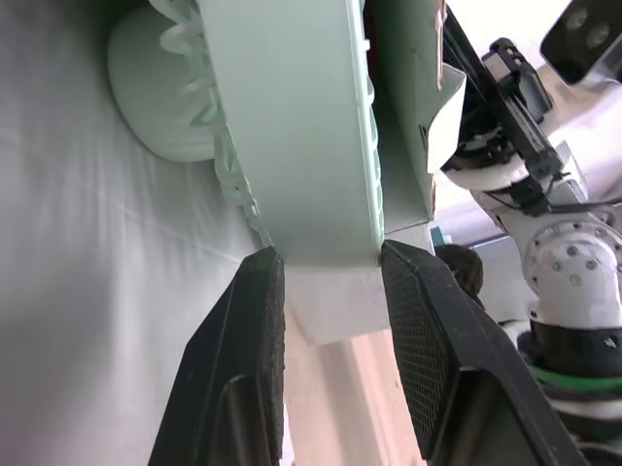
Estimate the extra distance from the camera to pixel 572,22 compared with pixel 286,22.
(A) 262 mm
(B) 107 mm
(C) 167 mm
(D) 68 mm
B
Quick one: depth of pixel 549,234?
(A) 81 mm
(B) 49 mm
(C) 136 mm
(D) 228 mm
D
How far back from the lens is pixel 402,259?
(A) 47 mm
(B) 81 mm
B
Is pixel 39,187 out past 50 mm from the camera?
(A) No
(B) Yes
B
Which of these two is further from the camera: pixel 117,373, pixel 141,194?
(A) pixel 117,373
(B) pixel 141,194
B
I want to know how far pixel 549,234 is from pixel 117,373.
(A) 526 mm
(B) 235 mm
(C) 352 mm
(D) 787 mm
B
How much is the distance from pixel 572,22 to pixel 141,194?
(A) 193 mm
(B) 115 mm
A
